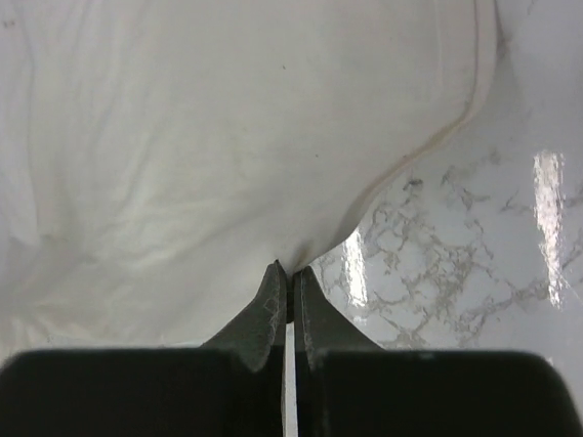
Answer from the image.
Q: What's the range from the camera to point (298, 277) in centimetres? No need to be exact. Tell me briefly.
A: The camera is 13 centimeters from point (298, 277).
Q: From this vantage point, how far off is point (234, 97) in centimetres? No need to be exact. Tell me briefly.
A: Somewhere near 30 centimeters.
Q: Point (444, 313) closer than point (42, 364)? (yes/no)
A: No
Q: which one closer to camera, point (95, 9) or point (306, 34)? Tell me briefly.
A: That's point (306, 34).
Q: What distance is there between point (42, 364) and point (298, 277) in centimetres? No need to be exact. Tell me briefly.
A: Best guess: 10 centimeters.
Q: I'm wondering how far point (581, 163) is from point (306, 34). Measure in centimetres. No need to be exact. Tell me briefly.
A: Roughly 18 centimeters in a straight line.
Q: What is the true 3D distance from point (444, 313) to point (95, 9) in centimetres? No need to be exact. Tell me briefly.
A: My estimate is 37 centimeters.
